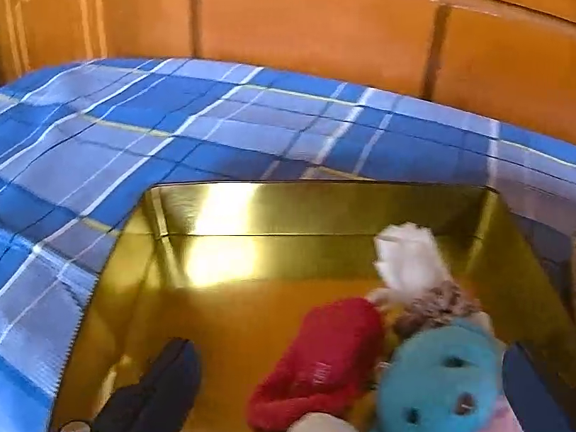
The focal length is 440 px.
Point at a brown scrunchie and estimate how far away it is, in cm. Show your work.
Pixel: (443, 303)
Edge pixels: (394, 321), (467, 294)
Apparent size = √((467 − 394)² + (321 − 294)²) = 78 px
Actual size ≈ 4.6 cm
Depth = focal length × actual size / apparent size = 440 × 4.6 / 78 = 25.9 cm
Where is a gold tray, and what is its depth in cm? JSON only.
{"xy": [226, 268], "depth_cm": 31.6}
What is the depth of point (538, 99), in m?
0.54
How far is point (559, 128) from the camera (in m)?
0.55
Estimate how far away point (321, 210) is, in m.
0.34
